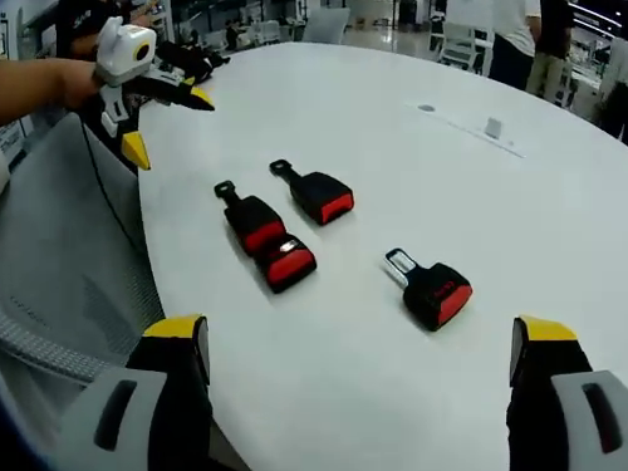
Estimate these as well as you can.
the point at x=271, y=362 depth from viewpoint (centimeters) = 21.1
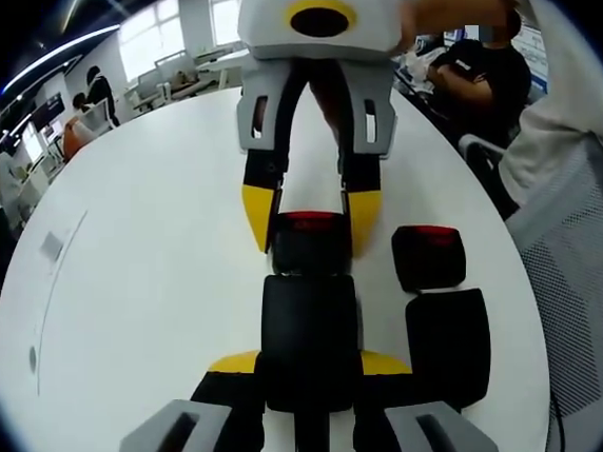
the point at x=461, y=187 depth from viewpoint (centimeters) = 21.5
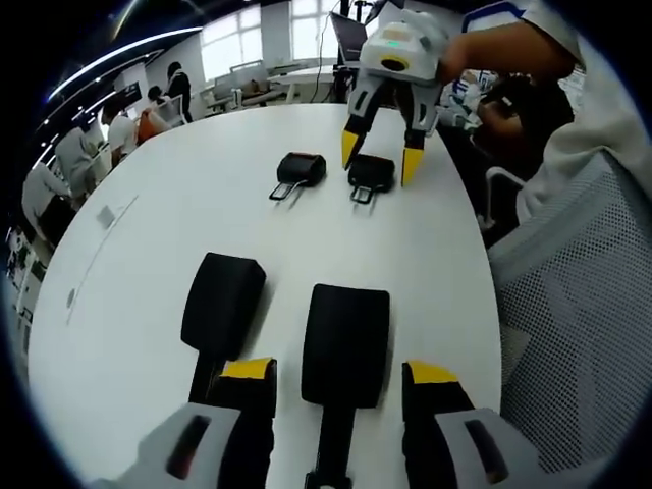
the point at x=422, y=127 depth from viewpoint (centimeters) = 19.1
